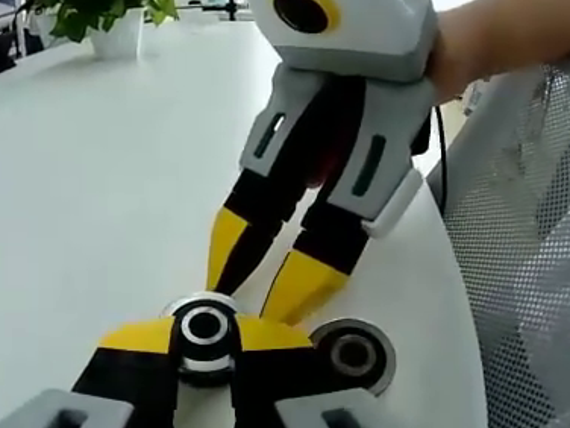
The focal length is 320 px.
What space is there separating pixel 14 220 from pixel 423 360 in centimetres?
27.9

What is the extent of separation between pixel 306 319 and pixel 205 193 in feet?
0.411

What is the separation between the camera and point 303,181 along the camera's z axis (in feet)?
0.553

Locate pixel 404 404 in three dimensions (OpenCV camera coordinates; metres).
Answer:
(0.060, 0.089, 0.124)

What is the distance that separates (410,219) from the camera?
9.34 inches

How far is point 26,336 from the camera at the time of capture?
0.115 meters

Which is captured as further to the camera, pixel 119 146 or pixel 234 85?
pixel 234 85

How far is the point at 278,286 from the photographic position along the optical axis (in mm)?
134

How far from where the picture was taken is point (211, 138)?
31.0 cm

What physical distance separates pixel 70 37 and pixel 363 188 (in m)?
0.783

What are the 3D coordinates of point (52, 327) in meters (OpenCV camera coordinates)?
(-0.112, 0.063, 0.124)

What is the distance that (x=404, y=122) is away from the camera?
122 mm

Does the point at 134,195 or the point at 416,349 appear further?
the point at 134,195

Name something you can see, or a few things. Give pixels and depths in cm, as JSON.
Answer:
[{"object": "wheel", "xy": [203, 327], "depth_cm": 13.0}]

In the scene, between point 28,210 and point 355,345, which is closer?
point 355,345

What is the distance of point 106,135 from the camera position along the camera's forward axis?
0.298 metres

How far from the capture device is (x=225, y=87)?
462mm

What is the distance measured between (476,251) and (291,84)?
18.5 centimetres
